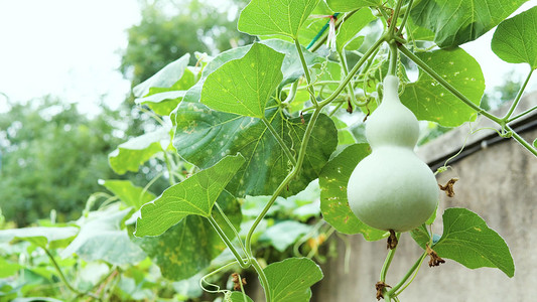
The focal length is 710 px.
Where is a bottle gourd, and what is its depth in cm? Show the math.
Pixel: (392, 170)
Opposite edges: (390, 76), (396, 231)
Size in the image = √((396 - 390)² + (231 - 76)²) = 155 px
Real size ≈ 16.9 cm
Depth = focal length · real size / size in the image = 710 · 16.9 / 155 = 77.4 cm
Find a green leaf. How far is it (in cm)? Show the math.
Pixel: (252, 145)
Opposite edges: (175, 133), (328, 157)
Size in the image = √((328 - 175)² + (157 - 133)²) = 155 px
Real size ≈ 23.0 cm
Depth = focal length · real size / size in the image = 710 · 23.0 / 155 = 105.4 cm
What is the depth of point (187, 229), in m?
1.309
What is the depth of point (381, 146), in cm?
81.5
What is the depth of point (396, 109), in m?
0.831
